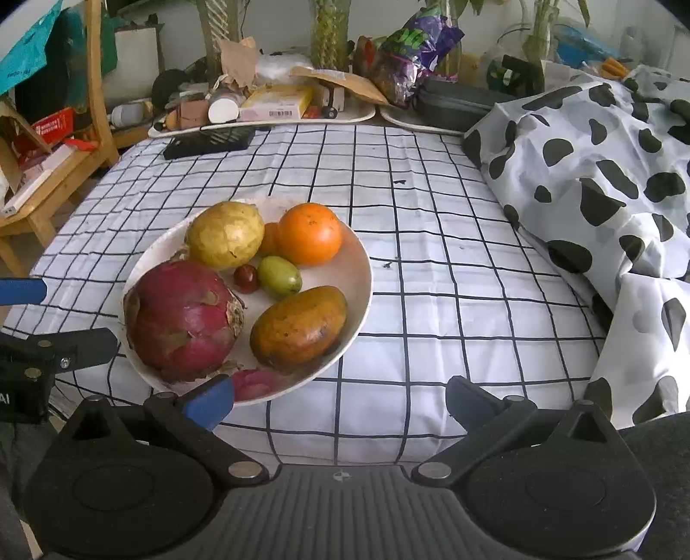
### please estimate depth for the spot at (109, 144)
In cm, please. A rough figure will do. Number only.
70

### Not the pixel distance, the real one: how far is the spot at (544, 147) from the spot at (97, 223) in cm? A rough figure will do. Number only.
59

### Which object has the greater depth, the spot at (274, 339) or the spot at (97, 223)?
spot at (97, 223)

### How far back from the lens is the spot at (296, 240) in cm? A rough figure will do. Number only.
24

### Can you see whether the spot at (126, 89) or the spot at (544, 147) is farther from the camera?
spot at (126, 89)

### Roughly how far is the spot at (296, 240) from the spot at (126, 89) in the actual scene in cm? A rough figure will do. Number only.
103

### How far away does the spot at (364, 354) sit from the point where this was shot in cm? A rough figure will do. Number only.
23

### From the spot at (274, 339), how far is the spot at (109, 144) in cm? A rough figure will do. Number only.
97

